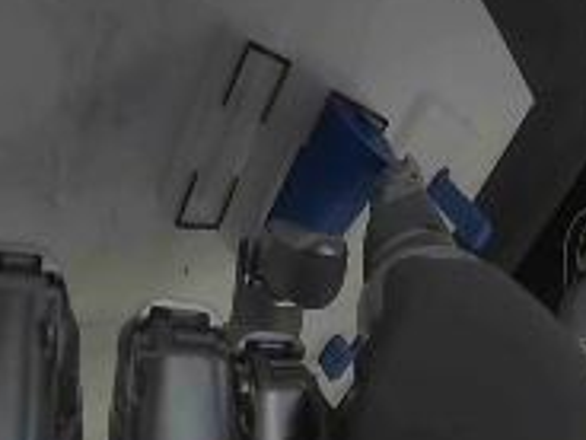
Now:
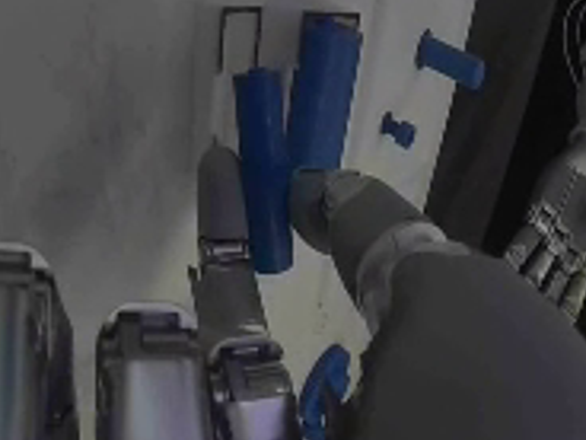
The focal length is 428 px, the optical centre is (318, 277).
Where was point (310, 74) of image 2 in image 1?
[317, 158]
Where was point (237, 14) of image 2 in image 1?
[262, 55]
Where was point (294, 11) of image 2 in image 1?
[323, 85]
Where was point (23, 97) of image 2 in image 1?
[2, 17]
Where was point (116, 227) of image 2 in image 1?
[59, 213]
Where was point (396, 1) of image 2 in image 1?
[426, 126]
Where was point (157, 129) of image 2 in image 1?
[137, 131]
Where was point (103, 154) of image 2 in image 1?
[69, 128]
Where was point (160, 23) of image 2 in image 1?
[179, 21]
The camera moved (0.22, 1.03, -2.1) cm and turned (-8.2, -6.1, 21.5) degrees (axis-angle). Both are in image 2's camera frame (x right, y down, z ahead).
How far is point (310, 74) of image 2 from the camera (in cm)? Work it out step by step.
Same point in image 1: (317, 158)
Lens distortion: too large to triangulate
Depth by eye ≈ 17.4 cm
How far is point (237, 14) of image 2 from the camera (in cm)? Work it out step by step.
Same point in image 1: (262, 55)
Lens distortion: too large to triangulate
Depth by eye ≈ 15.0 cm
